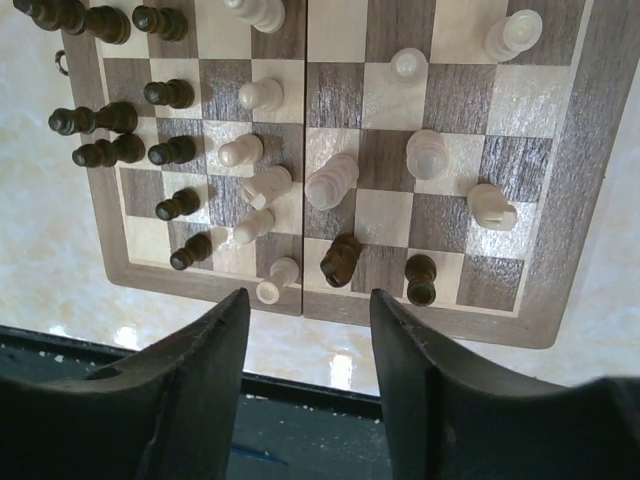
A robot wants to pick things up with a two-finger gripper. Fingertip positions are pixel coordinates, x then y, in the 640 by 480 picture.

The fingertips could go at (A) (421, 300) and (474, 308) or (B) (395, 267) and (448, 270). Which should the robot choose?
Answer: B

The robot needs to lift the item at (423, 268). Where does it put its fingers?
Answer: [[385, 272], [457, 272]]

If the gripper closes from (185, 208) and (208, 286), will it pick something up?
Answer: No

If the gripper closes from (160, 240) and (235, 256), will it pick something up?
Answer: Yes

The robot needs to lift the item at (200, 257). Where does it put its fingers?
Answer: [[174, 247], [221, 250]]

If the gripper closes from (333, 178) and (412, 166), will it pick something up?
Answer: No

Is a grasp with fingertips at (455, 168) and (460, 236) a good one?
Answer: No

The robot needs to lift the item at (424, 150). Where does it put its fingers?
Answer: [[385, 159], [471, 144]]

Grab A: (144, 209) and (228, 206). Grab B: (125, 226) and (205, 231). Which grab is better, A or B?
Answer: A

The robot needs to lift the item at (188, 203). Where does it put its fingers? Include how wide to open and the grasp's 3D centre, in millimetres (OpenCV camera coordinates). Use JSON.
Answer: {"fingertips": [[143, 200], [226, 204]], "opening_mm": 54, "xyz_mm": [-80, -24, 229]}

